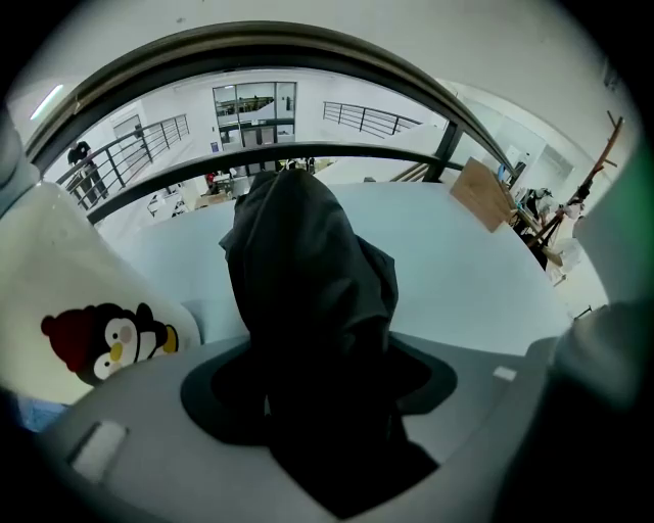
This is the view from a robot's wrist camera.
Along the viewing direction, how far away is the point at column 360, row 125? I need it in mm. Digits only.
4371
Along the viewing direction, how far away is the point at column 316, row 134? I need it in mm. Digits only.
6585
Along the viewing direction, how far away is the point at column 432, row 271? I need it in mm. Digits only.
169
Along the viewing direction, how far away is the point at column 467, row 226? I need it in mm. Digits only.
248
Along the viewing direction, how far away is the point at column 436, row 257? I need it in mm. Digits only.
183
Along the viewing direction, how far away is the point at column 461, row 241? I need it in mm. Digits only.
214
